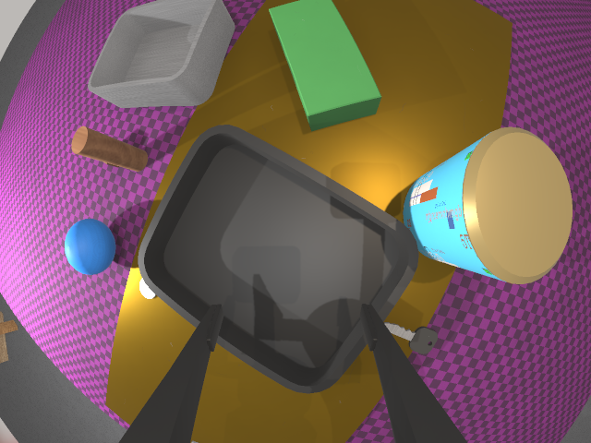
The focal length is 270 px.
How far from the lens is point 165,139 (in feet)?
0.77

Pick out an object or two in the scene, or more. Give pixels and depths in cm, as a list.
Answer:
- key [416,337]: 19.2 cm
- tray [274,257]: 21.1 cm
- block [325,63]: 17.9 cm
- ball [90,246]: 19.4 cm
- can [494,208]: 9.0 cm
- bin [162,53]: 23.6 cm

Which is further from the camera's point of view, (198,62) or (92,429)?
(92,429)

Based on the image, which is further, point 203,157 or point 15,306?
point 15,306

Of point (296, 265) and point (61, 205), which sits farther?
point (61, 205)

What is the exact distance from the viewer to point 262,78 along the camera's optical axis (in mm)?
220

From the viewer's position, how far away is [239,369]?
21.6cm

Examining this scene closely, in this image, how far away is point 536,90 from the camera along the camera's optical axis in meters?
0.18

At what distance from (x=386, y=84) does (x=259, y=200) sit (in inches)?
5.92

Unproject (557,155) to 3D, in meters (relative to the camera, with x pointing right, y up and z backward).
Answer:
(0.273, 0.069, -0.179)

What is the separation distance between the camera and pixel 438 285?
0.20 m

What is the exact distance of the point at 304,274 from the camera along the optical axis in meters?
0.21

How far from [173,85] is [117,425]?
5.760 feet

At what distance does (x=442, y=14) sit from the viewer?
19.7cm

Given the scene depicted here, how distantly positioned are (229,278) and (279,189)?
0.276ft

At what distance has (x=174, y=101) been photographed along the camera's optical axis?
219 millimetres

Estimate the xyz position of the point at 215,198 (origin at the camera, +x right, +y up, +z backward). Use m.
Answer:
(-0.067, 0.019, -0.219)

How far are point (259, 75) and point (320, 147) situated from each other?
0.09 meters
